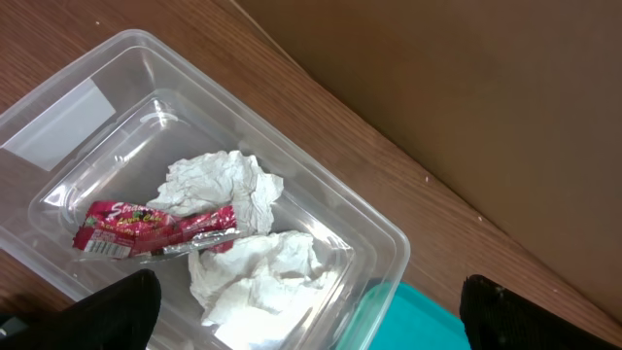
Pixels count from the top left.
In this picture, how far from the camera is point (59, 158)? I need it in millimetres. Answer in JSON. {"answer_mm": 289}
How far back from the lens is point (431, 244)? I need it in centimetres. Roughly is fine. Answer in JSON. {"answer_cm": 41}
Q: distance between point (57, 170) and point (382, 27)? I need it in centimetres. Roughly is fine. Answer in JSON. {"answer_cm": 34}
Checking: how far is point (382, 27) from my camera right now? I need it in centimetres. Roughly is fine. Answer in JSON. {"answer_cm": 31}
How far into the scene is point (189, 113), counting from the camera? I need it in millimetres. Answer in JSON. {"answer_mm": 352}
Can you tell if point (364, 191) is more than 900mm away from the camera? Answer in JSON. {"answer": false}
